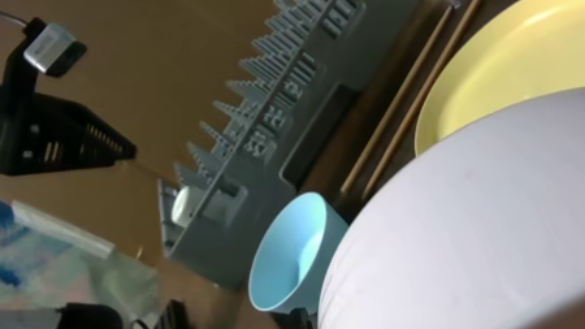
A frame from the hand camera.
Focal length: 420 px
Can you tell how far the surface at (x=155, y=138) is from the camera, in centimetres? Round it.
101

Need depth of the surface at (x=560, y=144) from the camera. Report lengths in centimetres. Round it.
7

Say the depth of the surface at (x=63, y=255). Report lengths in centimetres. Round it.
98

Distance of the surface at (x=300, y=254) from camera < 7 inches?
No.

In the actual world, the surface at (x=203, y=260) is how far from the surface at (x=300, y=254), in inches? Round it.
6

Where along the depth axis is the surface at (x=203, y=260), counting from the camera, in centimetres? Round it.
54

